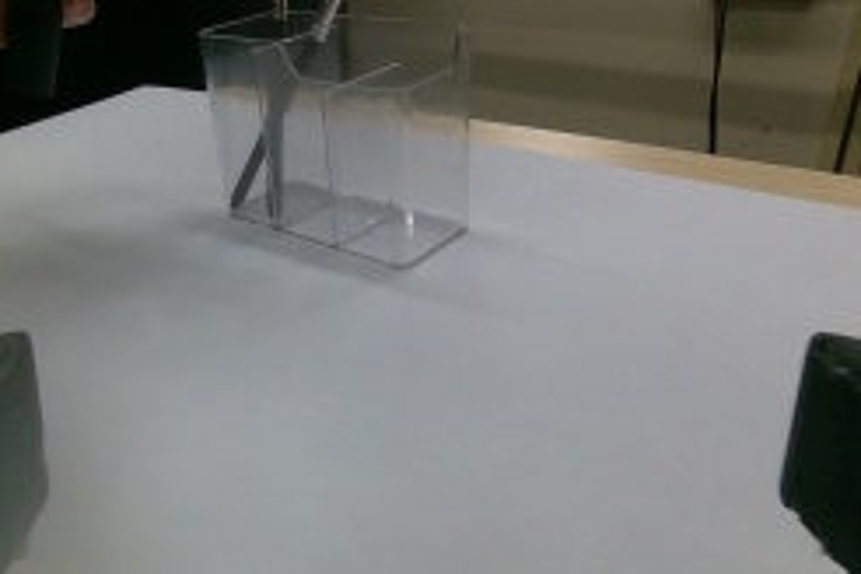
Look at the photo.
### Is the box @ (341, 134) too wide to fit between gripper fingers that open to 88 mm?
1) No
2) Yes
2)

### If the brushes @ (292, 82) marks the destination, how far should the box @ (341, 134) travel left/right, up/down and forward/back as the camera sees it?
1) 22 mm left; 25 mm up; 5 mm forward
2) 22 mm left; 25 mm down; 5 mm forward
3) 22 mm right; 25 mm down; 5 mm forward
4) 22 mm right; 25 mm up; 5 mm forward
1)

